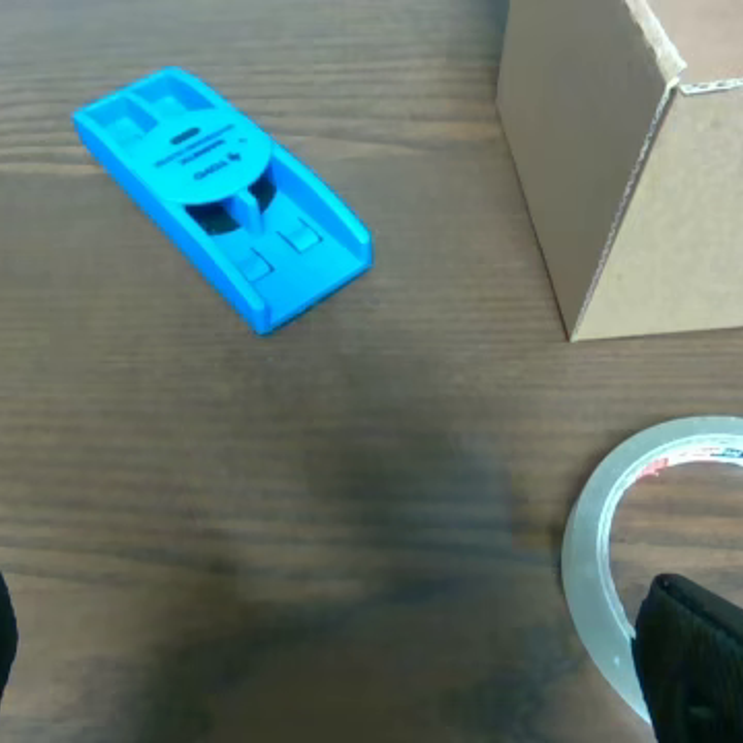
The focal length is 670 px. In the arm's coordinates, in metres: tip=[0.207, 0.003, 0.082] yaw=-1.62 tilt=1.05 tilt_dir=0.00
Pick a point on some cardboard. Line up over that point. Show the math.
Cardboard: pixel (741, 131)
Where the gripper would land: (339, 704)
Gap right in the image ≈ 0.100 m
Gap up in the image ≈ 0.110 m
Image right, in the arm's axes = (cos(yaw), sin(yaw)) = (cos(-1.62), sin(-1.62)) = (-0.049, -0.999)
Image up, in the arm's axes = (-sin(yaw), cos(yaw)) = (0.999, -0.049)
Move = gap right * image right + gap up * image up = 0.100 * (-0.049, -0.999) + 0.110 * (0.999, -0.049) = (0.105, -0.105) m
Target = tip + move = (0.207, 0.003) + (0.105, -0.105) = (0.312, -0.102) m
Distance to move = sqrt(0.105^2 + (-0.105)^2) = 0.148 m
Already lined up (within 0.02 m)? 0.148 >= 0.02, so no
